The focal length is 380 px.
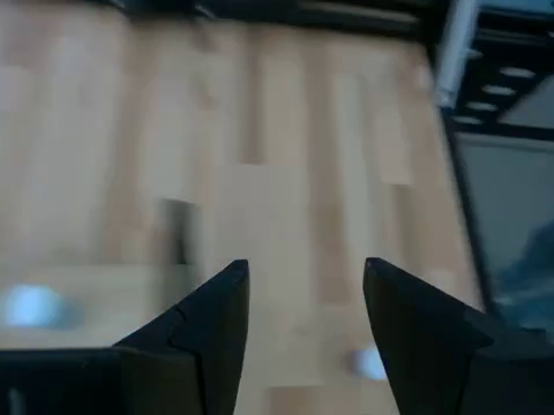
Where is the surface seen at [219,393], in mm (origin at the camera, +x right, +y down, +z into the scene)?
(-11, 36, 71)

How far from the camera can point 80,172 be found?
385mm

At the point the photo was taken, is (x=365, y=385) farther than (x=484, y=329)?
Yes

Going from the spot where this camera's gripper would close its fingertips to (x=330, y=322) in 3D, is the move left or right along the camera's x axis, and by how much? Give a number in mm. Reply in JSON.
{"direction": "right", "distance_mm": 44}

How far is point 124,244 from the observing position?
36.3cm

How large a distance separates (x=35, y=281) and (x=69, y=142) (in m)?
0.166

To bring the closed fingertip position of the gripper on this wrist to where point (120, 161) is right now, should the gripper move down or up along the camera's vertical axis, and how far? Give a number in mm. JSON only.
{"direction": "up", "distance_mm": 69}

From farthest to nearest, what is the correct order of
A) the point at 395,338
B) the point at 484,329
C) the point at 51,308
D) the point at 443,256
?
the point at 443,256 > the point at 51,308 > the point at 395,338 > the point at 484,329

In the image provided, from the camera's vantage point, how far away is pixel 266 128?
442mm

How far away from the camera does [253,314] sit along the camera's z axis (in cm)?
35.8

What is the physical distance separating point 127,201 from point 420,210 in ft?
1.062

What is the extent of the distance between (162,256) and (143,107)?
179mm

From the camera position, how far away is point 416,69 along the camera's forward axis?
1.710 feet

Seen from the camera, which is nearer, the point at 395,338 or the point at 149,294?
the point at 395,338

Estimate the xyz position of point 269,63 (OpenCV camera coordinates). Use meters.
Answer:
(-0.010, -0.185, 0.482)

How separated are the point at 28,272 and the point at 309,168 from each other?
291 millimetres

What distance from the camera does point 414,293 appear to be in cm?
8.0

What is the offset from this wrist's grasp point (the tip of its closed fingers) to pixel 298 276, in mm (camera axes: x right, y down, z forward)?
(13, 50, 270)

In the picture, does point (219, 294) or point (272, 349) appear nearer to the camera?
point (219, 294)

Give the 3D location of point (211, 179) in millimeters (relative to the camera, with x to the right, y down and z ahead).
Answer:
(-71, -31, 405)

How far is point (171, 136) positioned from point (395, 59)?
1.073 ft

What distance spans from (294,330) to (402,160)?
0.793 ft

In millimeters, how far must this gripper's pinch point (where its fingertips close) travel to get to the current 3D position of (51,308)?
202

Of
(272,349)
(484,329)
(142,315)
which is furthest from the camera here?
(272,349)

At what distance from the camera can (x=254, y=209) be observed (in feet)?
1.312

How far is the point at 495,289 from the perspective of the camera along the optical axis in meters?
0.408

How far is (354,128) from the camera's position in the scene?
463 millimetres
